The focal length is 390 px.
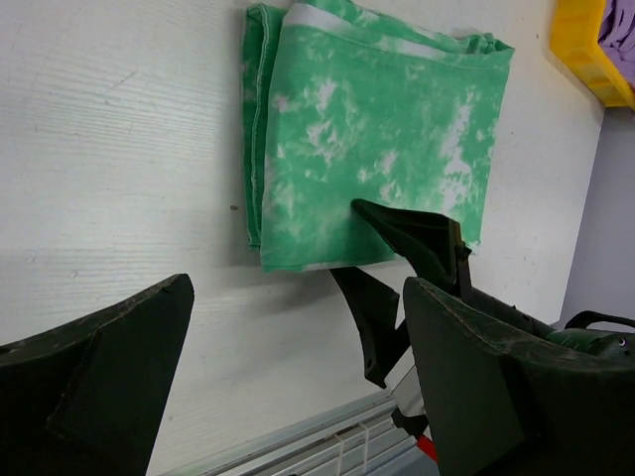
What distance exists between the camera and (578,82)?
68.0cm

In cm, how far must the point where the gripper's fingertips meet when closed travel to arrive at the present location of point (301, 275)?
20.0

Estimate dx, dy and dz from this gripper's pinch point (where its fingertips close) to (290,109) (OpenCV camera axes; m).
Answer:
(-0.008, -0.104, 0.106)

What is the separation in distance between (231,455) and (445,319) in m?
0.31

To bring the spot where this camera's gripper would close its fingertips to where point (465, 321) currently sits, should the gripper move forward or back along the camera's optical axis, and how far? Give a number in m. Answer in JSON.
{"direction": "back", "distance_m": 0.053}

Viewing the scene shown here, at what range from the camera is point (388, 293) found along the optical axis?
1.154ft

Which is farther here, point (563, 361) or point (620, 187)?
point (620, 187)

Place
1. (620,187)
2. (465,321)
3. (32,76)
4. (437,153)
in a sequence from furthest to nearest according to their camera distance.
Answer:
(620,187) > (437,153) > (32,76) > (465,321)

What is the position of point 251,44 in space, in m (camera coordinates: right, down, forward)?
(-0.041, -0.138, 0.270)

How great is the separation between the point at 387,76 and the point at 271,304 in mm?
210

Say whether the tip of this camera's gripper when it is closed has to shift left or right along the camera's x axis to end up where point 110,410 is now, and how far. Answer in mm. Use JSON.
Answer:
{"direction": "left", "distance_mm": 42}

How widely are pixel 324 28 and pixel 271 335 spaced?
0.795 ft

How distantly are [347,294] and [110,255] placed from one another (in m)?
0.18

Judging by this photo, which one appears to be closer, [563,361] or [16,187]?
[563,361]

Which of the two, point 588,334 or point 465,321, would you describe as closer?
point 465,321

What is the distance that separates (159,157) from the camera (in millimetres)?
251

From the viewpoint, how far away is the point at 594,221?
849mm

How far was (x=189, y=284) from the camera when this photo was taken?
150 mm

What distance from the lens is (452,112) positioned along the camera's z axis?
0.39 metres

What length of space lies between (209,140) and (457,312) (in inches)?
8.62

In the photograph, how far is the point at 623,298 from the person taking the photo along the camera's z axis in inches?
32.45

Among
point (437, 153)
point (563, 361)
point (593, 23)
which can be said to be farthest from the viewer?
point (593, 23)

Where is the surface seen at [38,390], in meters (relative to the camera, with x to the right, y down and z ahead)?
(-0.048, 0.026, 0.068)

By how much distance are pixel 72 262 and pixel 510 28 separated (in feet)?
1.83

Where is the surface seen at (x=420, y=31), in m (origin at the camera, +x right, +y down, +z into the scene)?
(0.096, -0.184, 0.338)

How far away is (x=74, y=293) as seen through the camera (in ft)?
0.77

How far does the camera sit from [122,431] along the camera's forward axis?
0.10 metres
